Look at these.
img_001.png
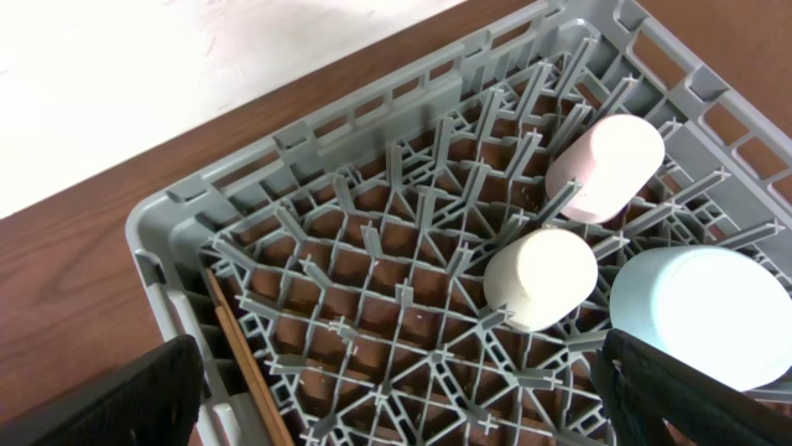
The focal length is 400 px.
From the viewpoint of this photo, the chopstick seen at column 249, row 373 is 33.8 cm away.
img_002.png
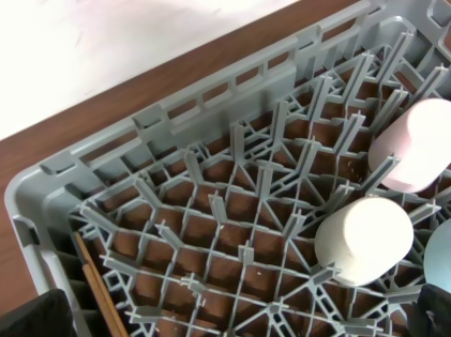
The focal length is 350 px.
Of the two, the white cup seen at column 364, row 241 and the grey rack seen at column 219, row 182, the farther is the grey rack.
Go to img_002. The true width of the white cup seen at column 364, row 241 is 7.8 cm.
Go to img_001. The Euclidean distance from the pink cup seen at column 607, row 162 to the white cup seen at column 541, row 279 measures 11.1 cm.
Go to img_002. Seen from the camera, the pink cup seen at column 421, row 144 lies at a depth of 31.0 cm.
